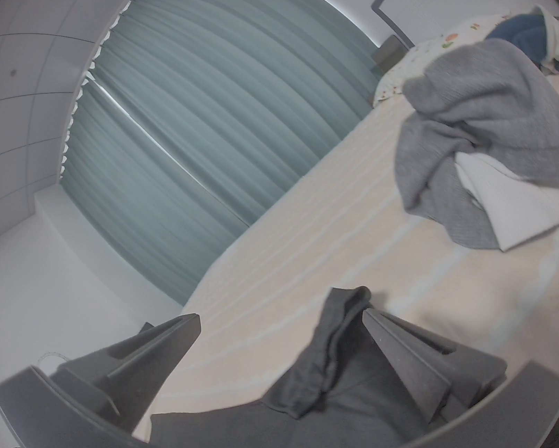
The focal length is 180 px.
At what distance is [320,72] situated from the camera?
3.235 ft

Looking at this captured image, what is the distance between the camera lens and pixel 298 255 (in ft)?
1.19

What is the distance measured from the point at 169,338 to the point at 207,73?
160.1 centimetres

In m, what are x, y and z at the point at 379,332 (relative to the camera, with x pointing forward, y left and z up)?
(0.072, -0.048, -0.052)

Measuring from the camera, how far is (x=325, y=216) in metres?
0.39

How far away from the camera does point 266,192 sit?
1.36m

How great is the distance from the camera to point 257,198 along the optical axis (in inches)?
54.75

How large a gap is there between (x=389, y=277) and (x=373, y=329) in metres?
0.11

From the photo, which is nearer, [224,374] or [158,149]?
[224,374]

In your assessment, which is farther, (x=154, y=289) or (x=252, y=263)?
(x=154, y=289)

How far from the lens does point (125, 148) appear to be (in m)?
1.31

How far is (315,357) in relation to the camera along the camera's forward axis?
0.15m

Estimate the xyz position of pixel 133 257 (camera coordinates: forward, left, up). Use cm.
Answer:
(180.5, 180.7, -40.8)

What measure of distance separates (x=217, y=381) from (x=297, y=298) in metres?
0.20

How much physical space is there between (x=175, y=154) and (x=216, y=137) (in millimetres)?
401

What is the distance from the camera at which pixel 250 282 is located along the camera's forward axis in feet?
1.50

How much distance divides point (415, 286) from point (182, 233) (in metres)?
1.82

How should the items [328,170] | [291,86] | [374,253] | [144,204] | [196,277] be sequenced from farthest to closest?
[196,277]
[144,204]
[291,86]
[328,170]
[374,253]

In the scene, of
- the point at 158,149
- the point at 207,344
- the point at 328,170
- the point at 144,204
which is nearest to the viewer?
the point at 207,344

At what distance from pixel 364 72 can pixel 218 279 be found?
1.58m

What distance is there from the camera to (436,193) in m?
0.15

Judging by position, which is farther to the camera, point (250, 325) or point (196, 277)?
point (196, 277)

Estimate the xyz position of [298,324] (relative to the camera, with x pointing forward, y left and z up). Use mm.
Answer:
(218, -25, -133)
